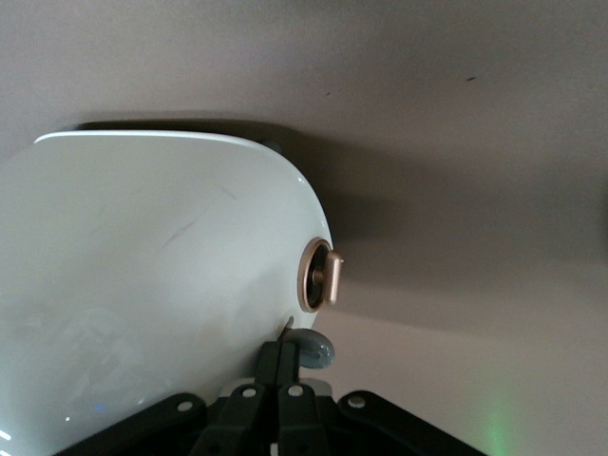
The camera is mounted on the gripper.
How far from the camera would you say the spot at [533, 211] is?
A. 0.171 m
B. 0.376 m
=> A. 0.171 m
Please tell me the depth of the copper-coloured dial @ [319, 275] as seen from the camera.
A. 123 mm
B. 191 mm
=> B. 191 mm
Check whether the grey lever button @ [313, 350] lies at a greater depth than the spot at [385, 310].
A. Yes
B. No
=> B. No
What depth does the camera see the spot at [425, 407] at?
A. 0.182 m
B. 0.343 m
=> B. 0.343 m
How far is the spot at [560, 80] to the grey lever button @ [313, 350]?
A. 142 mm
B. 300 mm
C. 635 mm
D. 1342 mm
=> A. 142 mm
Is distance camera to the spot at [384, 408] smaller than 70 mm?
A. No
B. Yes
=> A. No
